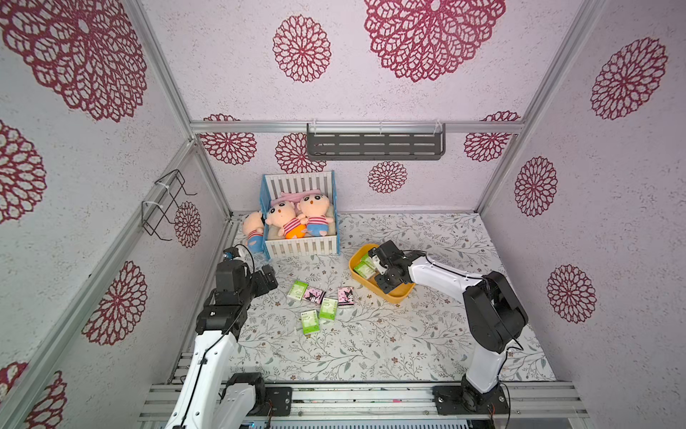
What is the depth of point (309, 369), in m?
0.816
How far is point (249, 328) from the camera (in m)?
0.898
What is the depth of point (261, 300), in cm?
96.4
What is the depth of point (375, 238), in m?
1.149
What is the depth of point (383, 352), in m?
0.846
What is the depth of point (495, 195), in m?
1.170
